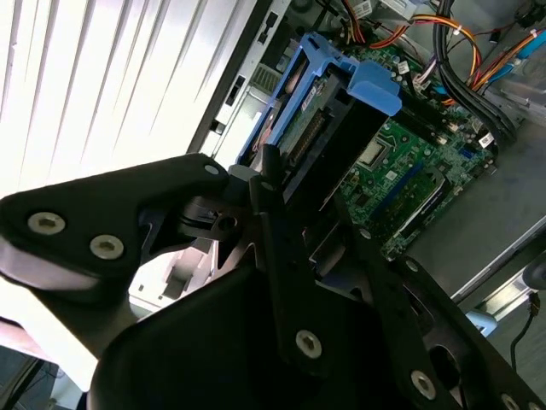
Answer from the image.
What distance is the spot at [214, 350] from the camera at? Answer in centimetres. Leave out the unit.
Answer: 6.4
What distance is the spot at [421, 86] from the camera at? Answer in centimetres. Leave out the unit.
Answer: 39.4
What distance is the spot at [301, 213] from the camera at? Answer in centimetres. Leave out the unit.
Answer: 13.7
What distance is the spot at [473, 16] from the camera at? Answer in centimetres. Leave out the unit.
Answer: 39.0
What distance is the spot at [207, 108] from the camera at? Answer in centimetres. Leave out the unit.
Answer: 28.7
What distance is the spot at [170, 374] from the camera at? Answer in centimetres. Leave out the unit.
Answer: 5.7
